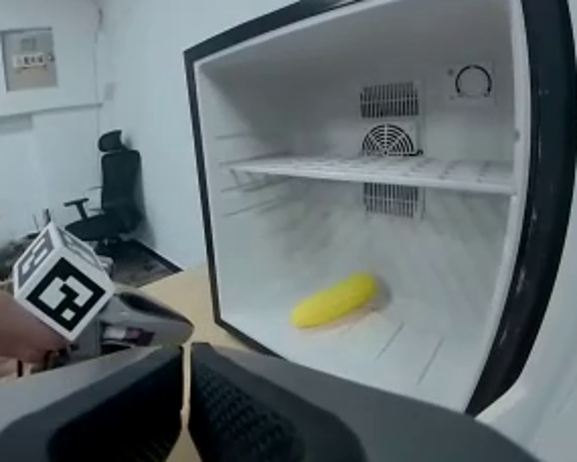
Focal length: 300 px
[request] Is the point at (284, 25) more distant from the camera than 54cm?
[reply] no
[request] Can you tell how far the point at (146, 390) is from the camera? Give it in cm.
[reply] 7.7cm
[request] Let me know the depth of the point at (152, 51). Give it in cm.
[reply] 165.4cm
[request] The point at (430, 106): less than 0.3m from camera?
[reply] no
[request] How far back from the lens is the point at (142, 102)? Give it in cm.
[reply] 191.0cm
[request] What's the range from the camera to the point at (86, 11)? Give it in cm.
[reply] 189.4cm
